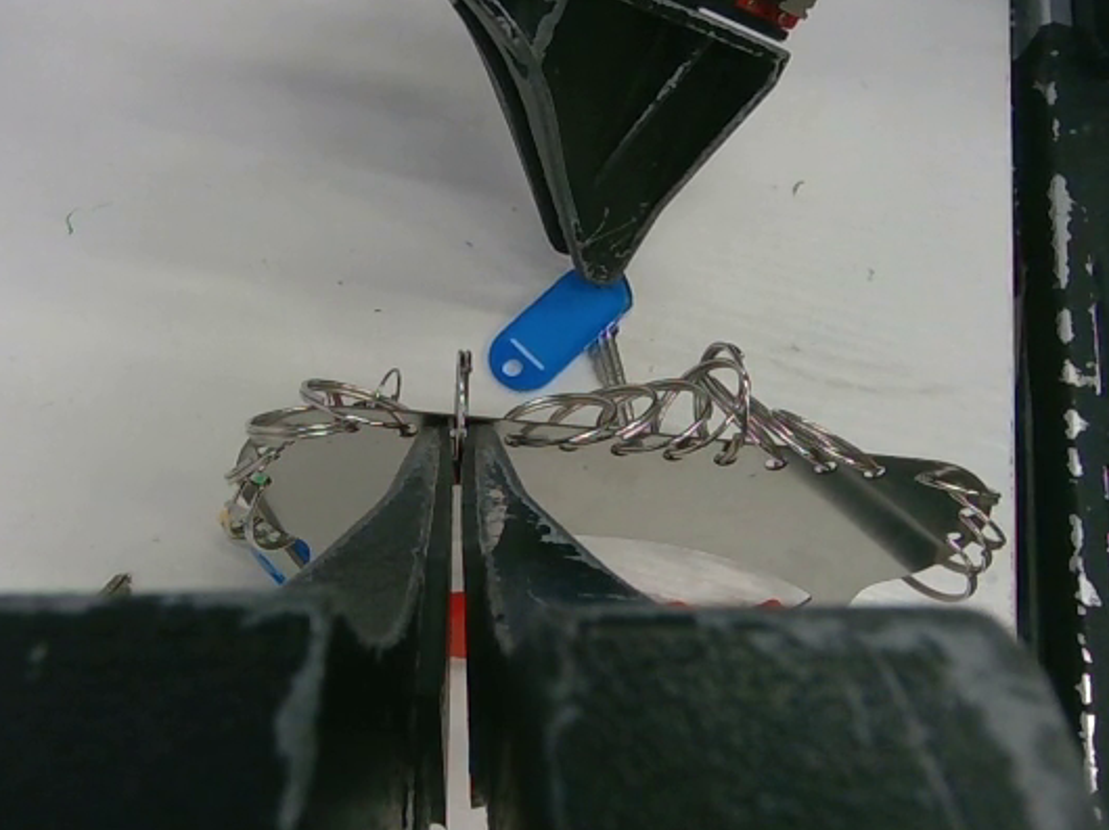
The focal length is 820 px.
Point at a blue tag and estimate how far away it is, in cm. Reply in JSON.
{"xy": [563, 323], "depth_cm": 24.6}
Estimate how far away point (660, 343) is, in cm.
25.1
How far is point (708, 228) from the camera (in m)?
0.271
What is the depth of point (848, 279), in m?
0.261
